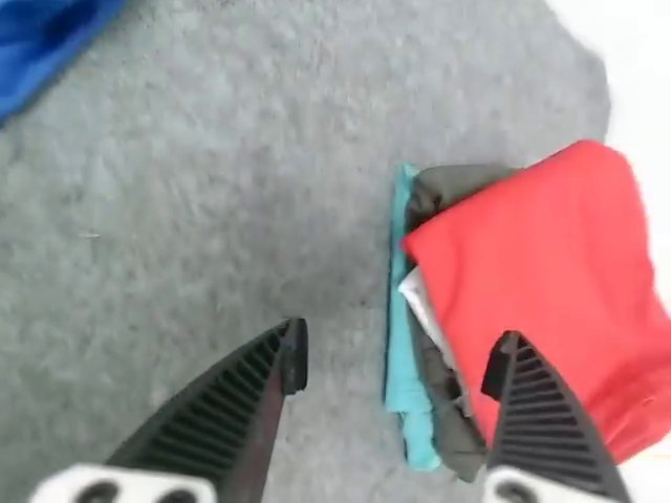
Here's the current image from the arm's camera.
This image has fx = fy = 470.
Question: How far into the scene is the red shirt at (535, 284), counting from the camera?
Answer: 24.5 cm

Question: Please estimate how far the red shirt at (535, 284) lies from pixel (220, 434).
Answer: 19.9 cm

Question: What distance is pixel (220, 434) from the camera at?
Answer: 8.9 cm

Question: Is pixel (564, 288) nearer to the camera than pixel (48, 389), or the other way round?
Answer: pixel (48, 389)

